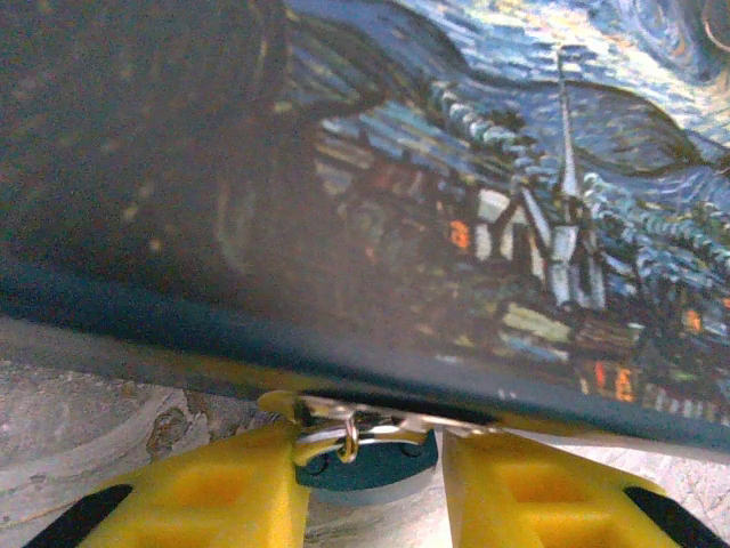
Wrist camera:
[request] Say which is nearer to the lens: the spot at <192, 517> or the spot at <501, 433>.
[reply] The spot at <192, 517>.
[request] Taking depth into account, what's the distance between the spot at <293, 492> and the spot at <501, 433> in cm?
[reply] About 3.8 cm.
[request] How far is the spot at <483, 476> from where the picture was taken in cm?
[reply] About 6.6 cm.
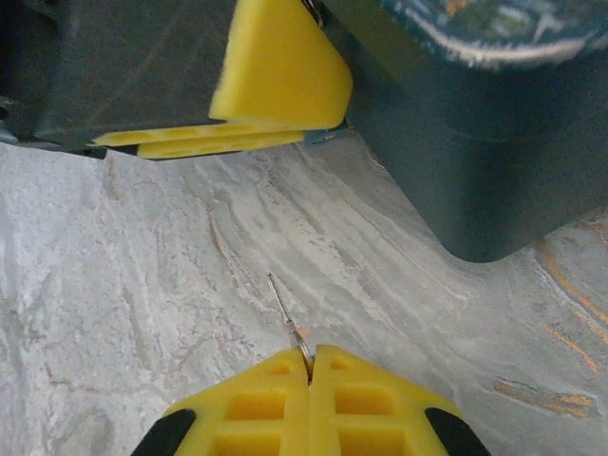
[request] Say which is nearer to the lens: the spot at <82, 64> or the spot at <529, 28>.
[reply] The spot at <529, 28>.
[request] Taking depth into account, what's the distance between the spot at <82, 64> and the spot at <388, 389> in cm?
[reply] About 8.4 cm.
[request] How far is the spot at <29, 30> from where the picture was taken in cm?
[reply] About 6.9 cm.
